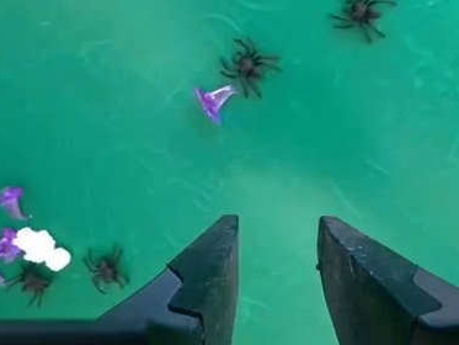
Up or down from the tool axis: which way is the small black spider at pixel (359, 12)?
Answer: up
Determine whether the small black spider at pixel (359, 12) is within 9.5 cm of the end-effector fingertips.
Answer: no
